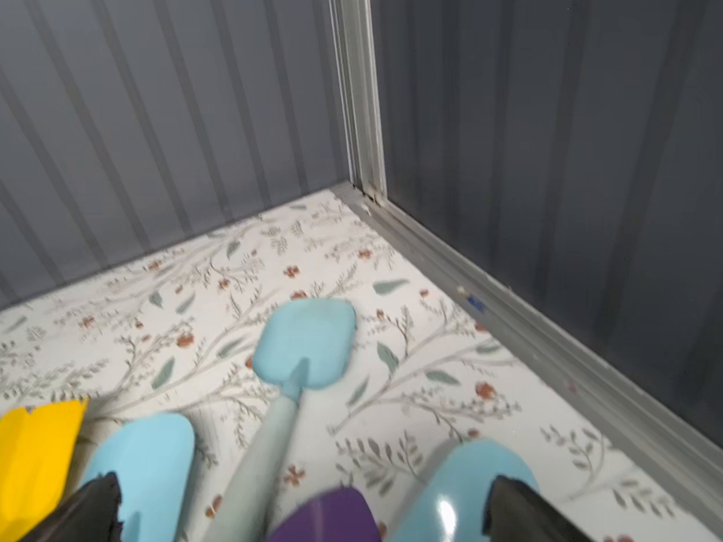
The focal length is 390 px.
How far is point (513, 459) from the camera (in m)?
0.20
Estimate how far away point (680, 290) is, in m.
0.24
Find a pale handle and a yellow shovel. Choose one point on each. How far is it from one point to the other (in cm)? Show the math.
Pale handle: at (231, 537), depth ≈ 19.6 cm
Yellow shovel: at (14, 495), depth ≈ 24.8 cm
Offset across the image ≈ 14.8 cm
Depth offset = 24.8 − 19.6 = 5.2 cm
Distance = √(offset across the image² + depth offset²) = √(14.8² + 5.2²) = 15.7 cm
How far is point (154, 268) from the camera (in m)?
0.45
